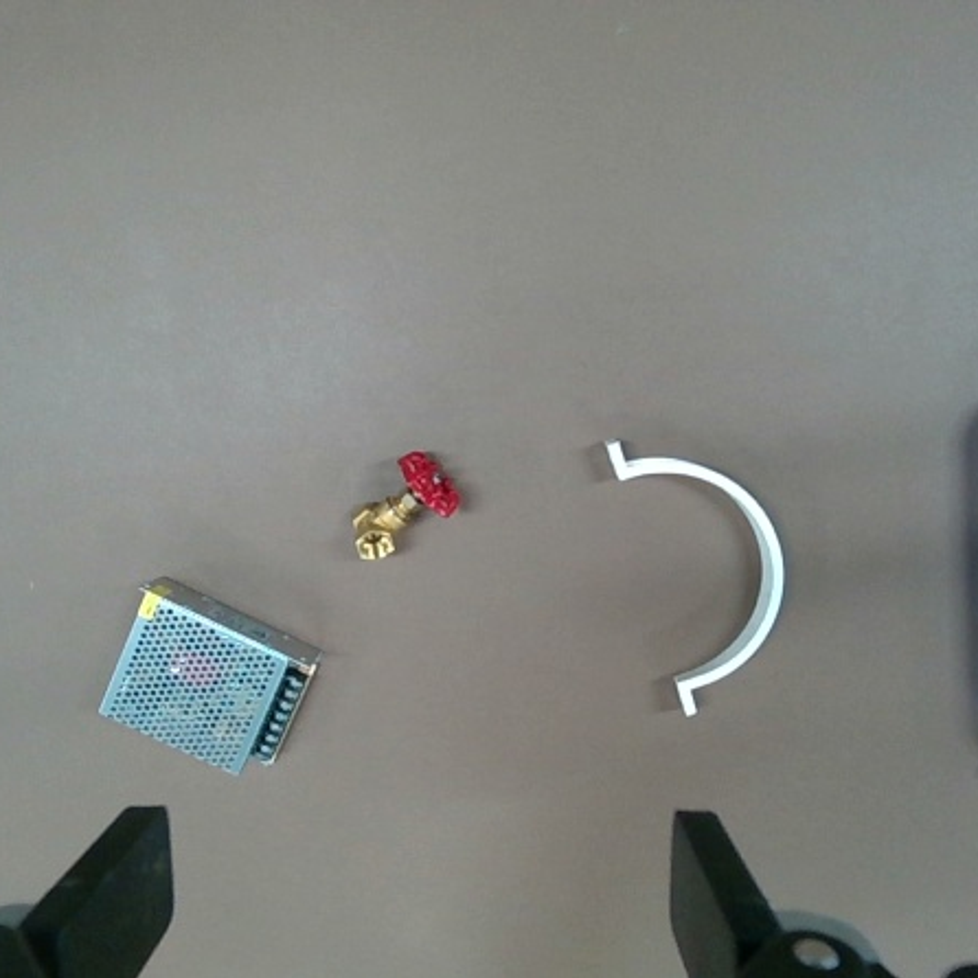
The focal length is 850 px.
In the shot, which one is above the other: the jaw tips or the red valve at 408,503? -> The red valve at 408,503 appears above the jaw tips in the shot.
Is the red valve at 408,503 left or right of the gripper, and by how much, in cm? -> That's 3.4 cm to the left.
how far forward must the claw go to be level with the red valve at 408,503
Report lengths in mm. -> 410 mm ahead.
